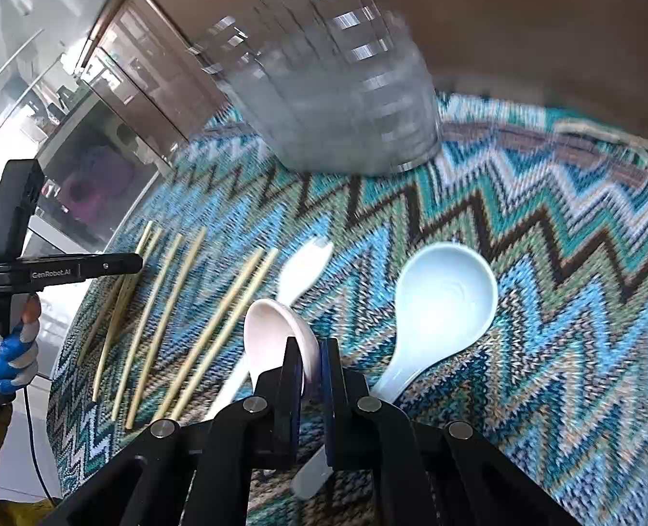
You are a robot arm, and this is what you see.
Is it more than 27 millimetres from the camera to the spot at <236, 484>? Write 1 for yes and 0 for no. 1
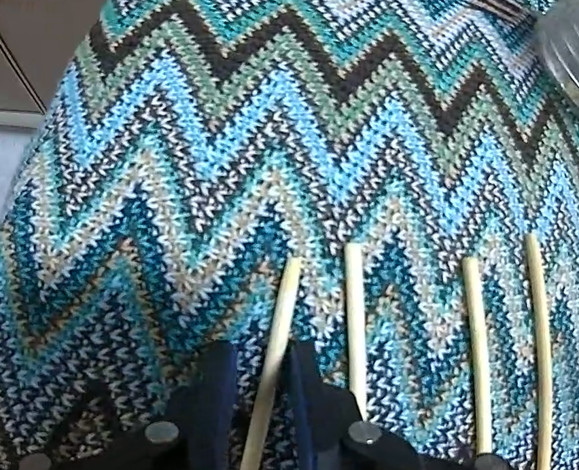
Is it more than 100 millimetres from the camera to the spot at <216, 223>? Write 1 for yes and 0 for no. 1
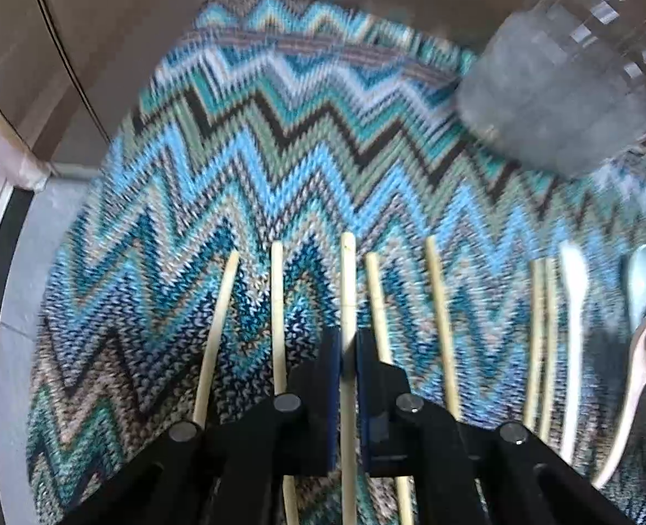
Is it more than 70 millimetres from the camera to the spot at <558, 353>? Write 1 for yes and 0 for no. 1
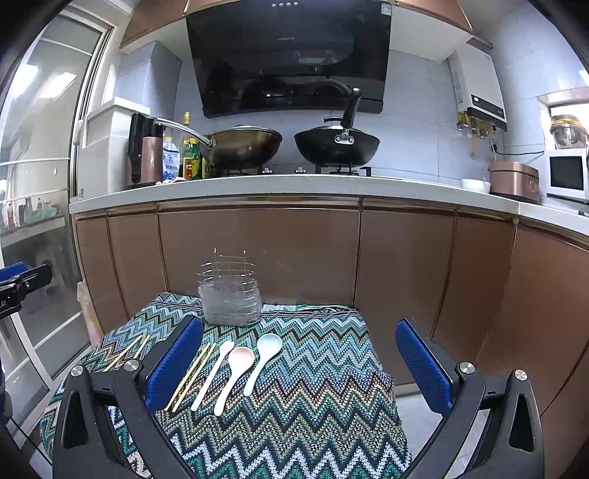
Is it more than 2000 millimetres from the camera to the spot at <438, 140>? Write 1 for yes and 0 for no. 0
